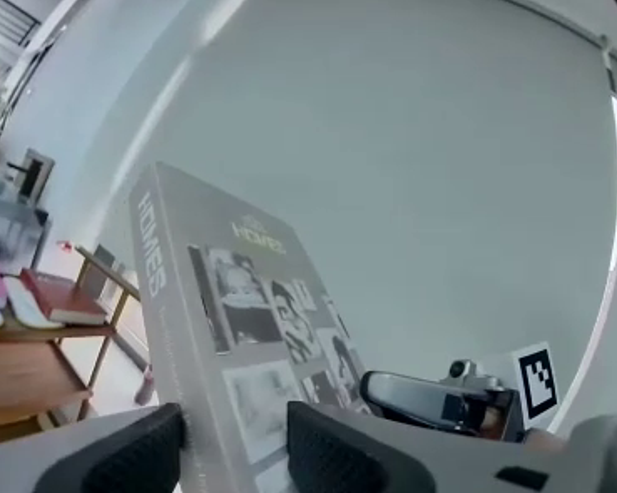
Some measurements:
Query: What's the z-distance of the point at x=310, y=435 from the camera? Tell me briefly.
Result: The point at x=310, y=435 sits about 7.5 centimeters away.
Query: Which is further off, the point at x=132, y=147 or the book @ x=229, y=331? Tell me briefly.
Result: the point at x=132, y=147
